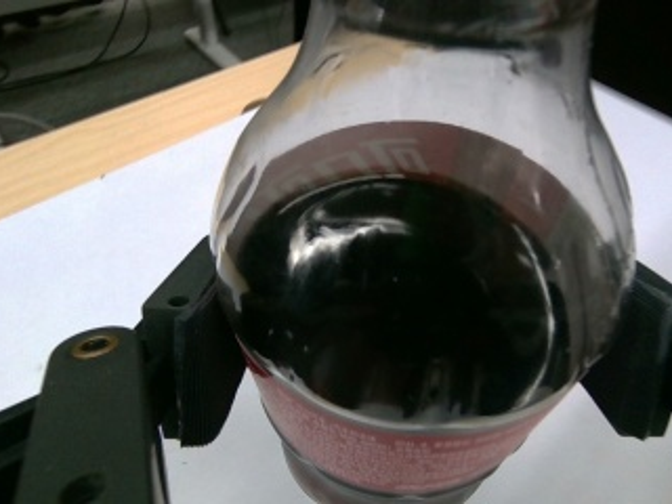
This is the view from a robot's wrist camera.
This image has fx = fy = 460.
[request] camera to the spot at pixel (x=261, y=450) distance pls
No need to be exact.
[reply] approx. 203 mm
[request] Between the spot at pixel (x=589, y=309) and the spot at pixel (x=624, y=446), which is further from where the shot was taken?
[reply] the spot at pixel (x=624, y=446)
[request] Which one is farther, camera-wise: the spot at pixel (x=475, y=370) or the spot at pixel (x=95, y=278)?
[reply] the spot at pixel (x=95, y=278)
[request] Estimate how far from the lens the spot at pixel (x=301, y=295) is. No need to be exact.
[reply] approx. 66 mm
[request] If I'm looking through this camera, how far away is the spot at pixel (x=127, y=368)? No need to be exact.
[reply] approx. 68 mm
